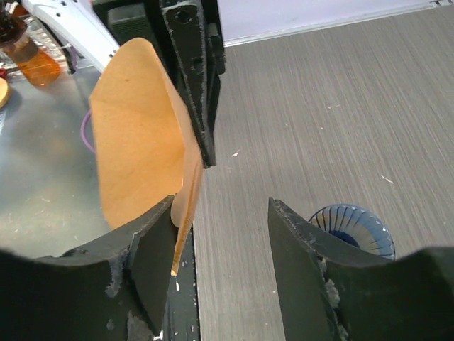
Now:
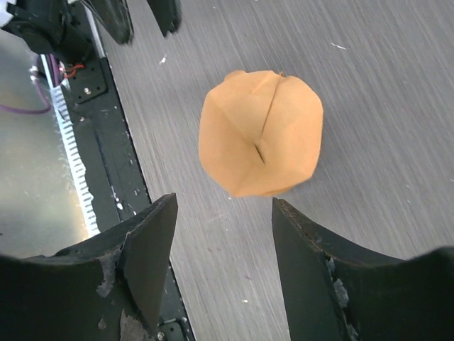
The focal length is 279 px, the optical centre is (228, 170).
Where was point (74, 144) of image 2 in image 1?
hidden
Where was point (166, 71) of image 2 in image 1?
[236, 163]
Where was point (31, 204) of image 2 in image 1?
hidden
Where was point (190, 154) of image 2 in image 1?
[243, 240]
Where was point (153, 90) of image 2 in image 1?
[221, 176]
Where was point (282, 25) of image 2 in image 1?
[341, 152]
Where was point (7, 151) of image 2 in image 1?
[71, 194]
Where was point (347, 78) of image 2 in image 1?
[393, 207]
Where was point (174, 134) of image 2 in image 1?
[232, 218]
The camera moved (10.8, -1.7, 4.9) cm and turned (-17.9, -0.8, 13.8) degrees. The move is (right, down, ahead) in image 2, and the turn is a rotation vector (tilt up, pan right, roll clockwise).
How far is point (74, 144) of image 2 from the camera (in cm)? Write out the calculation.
Match in image 1: hidden, so can't triangulate
Depth by eye ~ 50.6 cm
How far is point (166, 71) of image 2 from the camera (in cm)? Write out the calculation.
Match in image 1: (236, 163)
Lens distortion: small
Without the rotation = (236, 163) rotated by (17.9, 0.8, -13.8) degrees = (228, 71)
Shift in x = 228 - 166 = 62 px
Pixels from centre = 228 - 228 = 0 px
Depth = (focal length * move right - pixels from centre * move ahead) / shift = (279 * 10.8 - 0 * 4.9) / 62 = (3013.2 - 0) / 62 = 3013.2 / 62 = 48.6 cm
